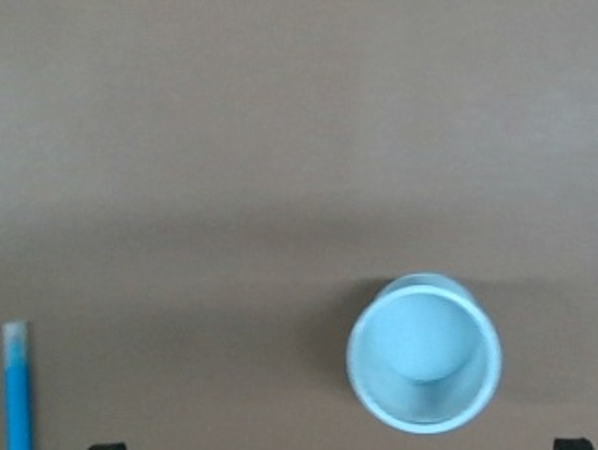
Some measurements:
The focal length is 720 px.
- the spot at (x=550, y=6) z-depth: 485 millimeters.
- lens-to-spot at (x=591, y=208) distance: 490 millimeters.
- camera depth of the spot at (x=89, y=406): 584 millimeters.
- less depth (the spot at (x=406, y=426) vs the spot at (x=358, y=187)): The spot at (x=406, y=426).
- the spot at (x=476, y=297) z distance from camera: 513 millimeters.
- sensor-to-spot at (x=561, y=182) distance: 493 millimeters.
